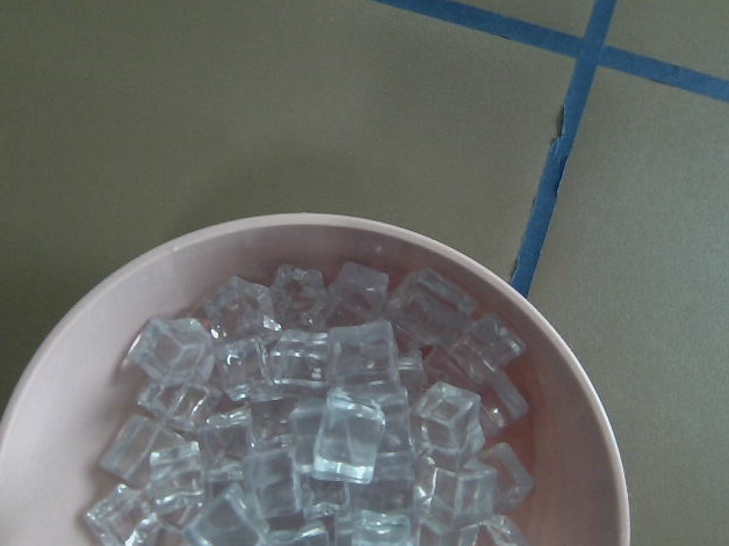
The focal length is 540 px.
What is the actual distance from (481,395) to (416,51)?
16.5 centimetres

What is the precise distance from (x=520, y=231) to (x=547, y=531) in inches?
5.22

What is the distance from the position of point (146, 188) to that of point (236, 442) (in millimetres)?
133

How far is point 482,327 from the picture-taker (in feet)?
0.635

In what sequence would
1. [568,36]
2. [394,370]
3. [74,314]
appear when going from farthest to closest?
[568,36], [394,370], [74,314]

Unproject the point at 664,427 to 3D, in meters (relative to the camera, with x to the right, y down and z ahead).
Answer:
(0.148, 0.076, 0.263)

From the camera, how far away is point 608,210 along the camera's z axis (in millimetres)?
261

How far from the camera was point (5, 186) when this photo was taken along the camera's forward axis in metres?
0.265

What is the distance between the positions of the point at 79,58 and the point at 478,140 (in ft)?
0.656

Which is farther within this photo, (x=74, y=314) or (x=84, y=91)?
(x=84, y=91)

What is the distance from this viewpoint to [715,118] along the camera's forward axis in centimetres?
25.9

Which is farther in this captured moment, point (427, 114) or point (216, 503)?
point (427, 114)

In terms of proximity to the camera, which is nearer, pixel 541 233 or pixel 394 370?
pixel 394 370

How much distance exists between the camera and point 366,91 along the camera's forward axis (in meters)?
0.261

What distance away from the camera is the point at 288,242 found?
0.187m

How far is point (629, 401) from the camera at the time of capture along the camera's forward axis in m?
0.263

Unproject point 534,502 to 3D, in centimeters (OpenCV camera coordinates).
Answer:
(6.8, 9.2, 21.4)

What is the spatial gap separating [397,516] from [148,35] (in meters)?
0.246

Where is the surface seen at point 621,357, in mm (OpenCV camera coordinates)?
(126, 42, 263)

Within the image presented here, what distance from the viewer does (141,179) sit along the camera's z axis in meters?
0.264

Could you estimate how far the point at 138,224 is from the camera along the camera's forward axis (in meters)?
0.265

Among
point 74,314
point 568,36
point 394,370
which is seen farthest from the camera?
point 568,36

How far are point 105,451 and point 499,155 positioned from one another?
0.218 meters
